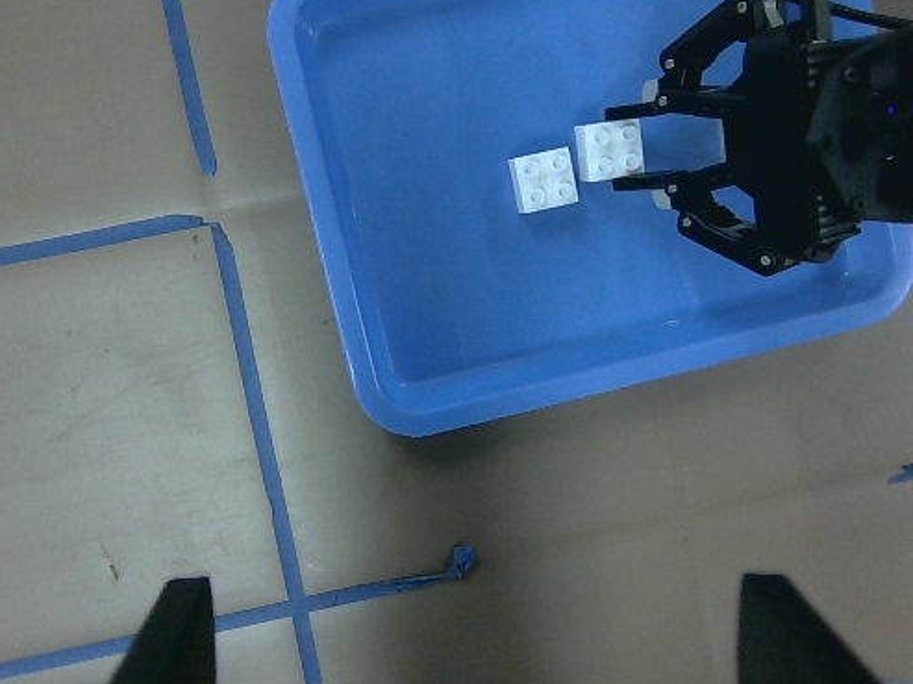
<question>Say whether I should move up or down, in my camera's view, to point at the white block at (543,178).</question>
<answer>up</answer>
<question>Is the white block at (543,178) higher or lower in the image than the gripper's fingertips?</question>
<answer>higher</answer>
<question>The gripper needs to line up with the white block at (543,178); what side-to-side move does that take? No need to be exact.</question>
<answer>right 0.06 metres</answer>
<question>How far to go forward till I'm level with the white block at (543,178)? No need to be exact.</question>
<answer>0.34 metres</answer>
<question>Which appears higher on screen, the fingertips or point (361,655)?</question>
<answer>the fingertips</answer>
